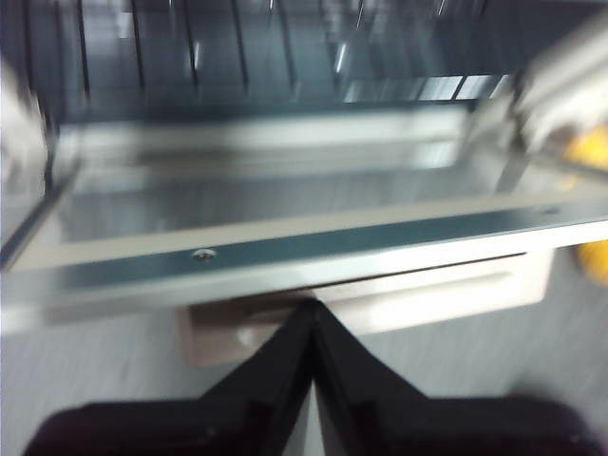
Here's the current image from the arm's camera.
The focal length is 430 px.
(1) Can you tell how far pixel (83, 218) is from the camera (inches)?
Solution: 7.9
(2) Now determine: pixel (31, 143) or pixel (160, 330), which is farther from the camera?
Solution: pixel (160, 330)
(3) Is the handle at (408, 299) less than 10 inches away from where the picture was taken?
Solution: yep
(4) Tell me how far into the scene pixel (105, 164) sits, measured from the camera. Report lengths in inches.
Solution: 9.3
